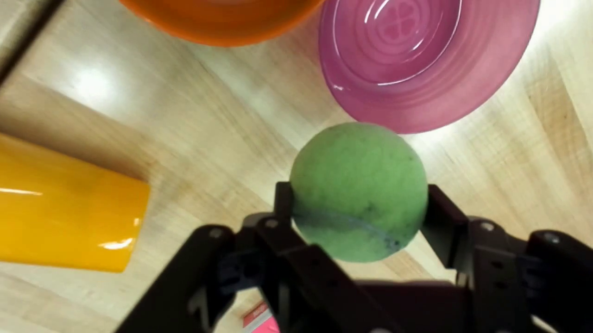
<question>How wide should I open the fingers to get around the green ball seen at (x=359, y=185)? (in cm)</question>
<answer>5.6cm</answer>
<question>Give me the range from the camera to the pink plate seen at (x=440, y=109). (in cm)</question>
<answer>21.4cm</answer>
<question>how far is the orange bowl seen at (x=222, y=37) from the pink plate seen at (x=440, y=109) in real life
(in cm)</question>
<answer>14.0cm</answer>
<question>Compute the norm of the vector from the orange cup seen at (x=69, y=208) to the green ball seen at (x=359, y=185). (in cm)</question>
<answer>17.4cm</answer>
